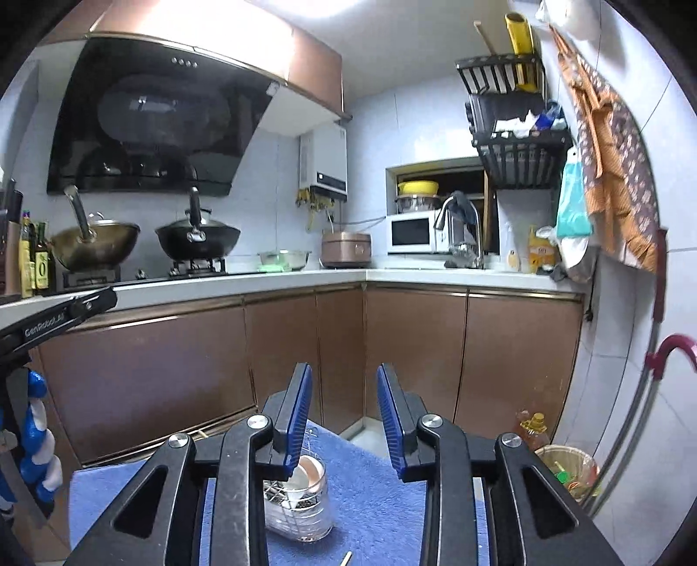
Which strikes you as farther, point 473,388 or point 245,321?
point 473,388

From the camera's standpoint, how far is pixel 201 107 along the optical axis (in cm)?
68.8

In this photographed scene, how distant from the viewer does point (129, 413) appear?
432 millimetres

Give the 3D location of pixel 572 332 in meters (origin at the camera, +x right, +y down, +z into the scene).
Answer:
(0.791, 0.104, 0.677)

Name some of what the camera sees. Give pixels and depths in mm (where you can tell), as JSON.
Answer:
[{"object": "bin", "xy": [566, 470]}, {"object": "small stick", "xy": [346, 557]}, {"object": "blue mat", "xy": [374, 491], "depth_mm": 371}, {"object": "white counter", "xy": [262, 276], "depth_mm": 733}, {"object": "clear holder", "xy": [300, 505]}, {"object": "oil bottle", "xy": [531, 427], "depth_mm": 662}]

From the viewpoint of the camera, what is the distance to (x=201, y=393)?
59.8 centimetres

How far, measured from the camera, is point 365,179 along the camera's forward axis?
1.726 meters

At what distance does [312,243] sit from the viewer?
170.0cm

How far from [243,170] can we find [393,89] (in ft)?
4.179

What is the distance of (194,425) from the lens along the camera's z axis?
57.5 cm

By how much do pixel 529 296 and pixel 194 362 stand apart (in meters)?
1.048

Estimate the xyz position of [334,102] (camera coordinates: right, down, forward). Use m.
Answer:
(-0.055, -1.055, 1.123)

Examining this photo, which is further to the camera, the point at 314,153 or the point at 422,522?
the point at 314,153

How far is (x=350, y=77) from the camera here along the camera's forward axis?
1412 millimetres

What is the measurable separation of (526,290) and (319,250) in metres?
1.302

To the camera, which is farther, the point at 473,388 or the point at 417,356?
the point at 417,356

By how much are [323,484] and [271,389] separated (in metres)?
0.572

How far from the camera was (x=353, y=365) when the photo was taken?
116.8 centimetres
